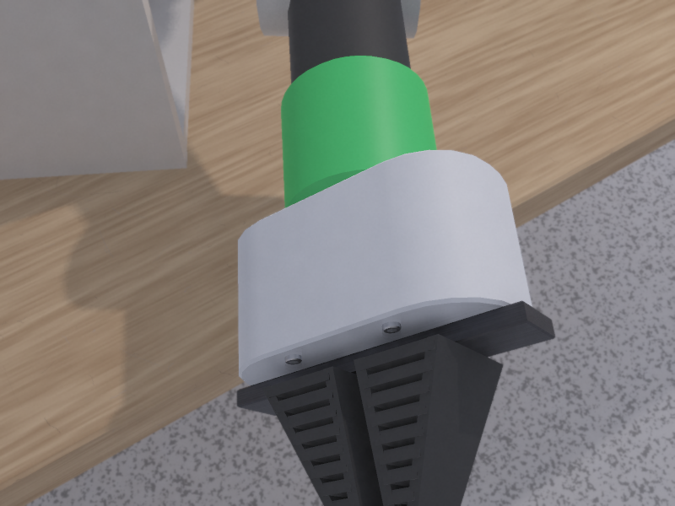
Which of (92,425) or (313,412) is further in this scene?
(92,425)

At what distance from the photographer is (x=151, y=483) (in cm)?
109.2

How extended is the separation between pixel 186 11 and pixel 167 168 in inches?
4.96

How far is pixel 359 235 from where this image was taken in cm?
19.6

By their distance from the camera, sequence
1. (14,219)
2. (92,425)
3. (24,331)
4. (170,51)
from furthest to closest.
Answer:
1. (170,51)
2. (14,219)
3. (24,331)
4. (92,425)

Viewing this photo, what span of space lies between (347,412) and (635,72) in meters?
0.351

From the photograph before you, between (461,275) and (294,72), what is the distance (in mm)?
109

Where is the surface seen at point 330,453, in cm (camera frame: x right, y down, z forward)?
(-0.2, 5.4, 19.2)

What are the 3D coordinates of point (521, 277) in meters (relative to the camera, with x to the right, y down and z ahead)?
(0.050, 0.007, 0.195)

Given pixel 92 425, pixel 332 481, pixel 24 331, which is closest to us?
pixel 332 481

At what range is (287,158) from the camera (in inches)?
9.07

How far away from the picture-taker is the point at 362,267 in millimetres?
191

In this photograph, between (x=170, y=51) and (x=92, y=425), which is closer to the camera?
(x=92, y=425)

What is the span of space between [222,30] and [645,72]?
27.3cm

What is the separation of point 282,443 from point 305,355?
0.966 m

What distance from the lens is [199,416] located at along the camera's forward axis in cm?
115.3

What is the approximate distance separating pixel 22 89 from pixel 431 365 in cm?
26.7

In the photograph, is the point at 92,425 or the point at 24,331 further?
the point at 24,331

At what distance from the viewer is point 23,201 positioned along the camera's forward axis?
0.390 m

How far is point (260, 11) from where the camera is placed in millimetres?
272

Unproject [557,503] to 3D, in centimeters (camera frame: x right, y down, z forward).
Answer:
(33.2, 37.9, 107.4)

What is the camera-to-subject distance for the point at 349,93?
0.728 feet

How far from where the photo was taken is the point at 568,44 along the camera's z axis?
46.2 cm
